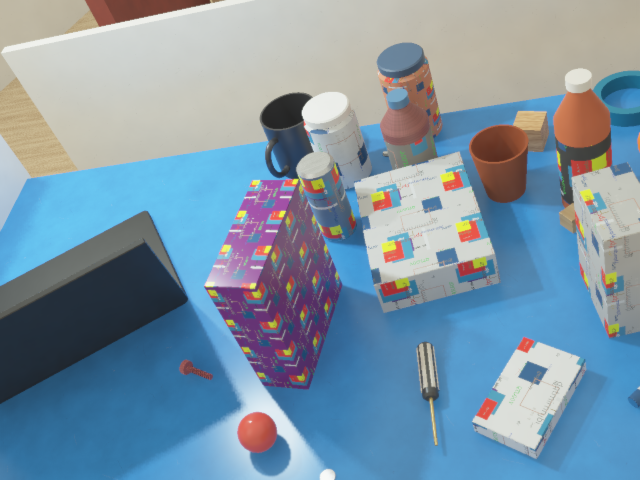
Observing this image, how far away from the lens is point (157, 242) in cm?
128.1

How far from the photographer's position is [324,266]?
1063 mm

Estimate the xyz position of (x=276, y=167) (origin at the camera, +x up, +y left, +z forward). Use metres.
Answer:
(0.119, 0.072, 1.344)

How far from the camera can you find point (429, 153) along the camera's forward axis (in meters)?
1.172

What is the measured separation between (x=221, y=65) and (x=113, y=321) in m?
0.584

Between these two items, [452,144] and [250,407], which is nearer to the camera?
[250,407]

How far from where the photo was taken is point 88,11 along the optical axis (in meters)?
3.876

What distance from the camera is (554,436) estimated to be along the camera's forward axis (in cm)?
88.7

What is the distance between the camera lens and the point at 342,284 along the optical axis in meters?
1.124

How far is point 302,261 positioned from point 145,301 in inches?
10.05

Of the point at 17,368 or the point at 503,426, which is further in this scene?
the point at 17,368

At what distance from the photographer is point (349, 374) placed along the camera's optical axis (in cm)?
102.0

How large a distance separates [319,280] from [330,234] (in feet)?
0.456

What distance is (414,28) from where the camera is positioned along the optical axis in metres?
1.400

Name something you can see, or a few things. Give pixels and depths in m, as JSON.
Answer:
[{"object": "can", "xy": [327, 196], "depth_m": 1.118}, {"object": "mug", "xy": [286, 139], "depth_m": 1.245}]

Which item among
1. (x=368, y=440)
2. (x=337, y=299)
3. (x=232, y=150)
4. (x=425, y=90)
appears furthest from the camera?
(x=232, y=150)

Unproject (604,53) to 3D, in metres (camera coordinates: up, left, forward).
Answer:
(0.319, -0.486, 1.396)

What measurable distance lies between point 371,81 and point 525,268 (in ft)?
1.871
